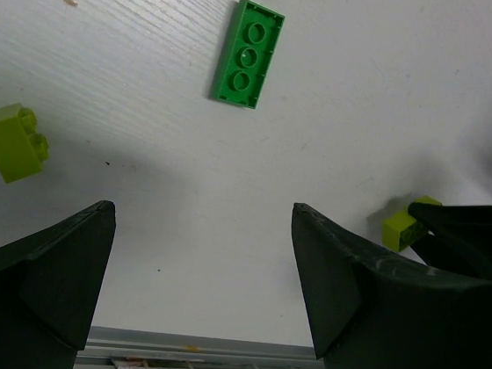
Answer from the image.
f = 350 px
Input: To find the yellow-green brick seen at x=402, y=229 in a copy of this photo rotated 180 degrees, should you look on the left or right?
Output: left
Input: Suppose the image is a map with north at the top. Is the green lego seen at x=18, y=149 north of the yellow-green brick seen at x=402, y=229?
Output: yes
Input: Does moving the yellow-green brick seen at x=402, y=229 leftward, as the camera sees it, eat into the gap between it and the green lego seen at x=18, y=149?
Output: yes
